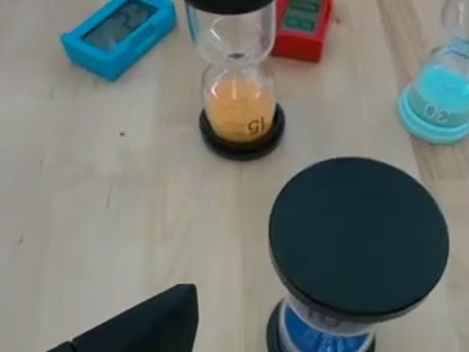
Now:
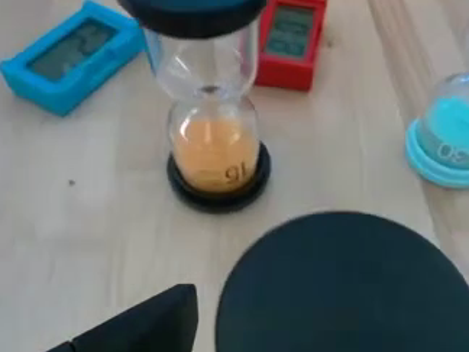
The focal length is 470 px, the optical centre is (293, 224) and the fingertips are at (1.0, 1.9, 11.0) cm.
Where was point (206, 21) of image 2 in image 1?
out of view
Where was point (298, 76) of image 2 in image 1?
[309, 48]
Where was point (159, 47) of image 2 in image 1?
[198, 20]
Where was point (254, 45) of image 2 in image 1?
[272, 20]
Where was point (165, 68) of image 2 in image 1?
[203, 38]
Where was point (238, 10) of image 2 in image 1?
out of view
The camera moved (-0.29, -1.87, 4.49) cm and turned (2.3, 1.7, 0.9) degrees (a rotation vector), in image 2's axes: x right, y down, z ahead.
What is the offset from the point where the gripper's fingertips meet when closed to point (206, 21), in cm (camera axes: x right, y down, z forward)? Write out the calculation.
In image 1: out of view, so can't triangulate
Depth: about 12.2 cm
Right of the camera = (x - centre x) * depth / focal length = (206 - 293) * 12.2 / 470 = -2.3 cm
Down from the camera = (y - centre y) * depth / focal length = (21 - 224) * 12.2 / 470 = -5.3 cm
Offset = (right, down, depth) - fingertips = (-2.3, -5.3, 12.2) - (1.0, 1.9, 11.0) = (-3.3, -7.2, 1.2) cm
Would closing now pinch that exact spot? no
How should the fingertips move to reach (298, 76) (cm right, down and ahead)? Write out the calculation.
In image 1: (309, 48)
Lens distortion: small
Corrected for the turn = (309, 48) rotated by (-2.3, -1.7, -0.9) degrees = (292, 69)
Disparity in y = 69 - 76 = -7 px, too small to triangulate
Depth: about 23.9 cm
Right of the camera = (x - centre x) * depth / focal length = (298 - 293) * 23.9 / 470 = 0.3 cm
Down from the camera = (y - centre y) * depth / focal length = (76 - 224) * 23.9 / 470 = -7.5 cm
Offset = (right, down, depth) - fingertips = (0.3, -7.5, 23.9) - (1.0, 1.9, 11.0) = (-0.7, -9.4, 12.9) cm
Would closing now pinch that exact spot? no
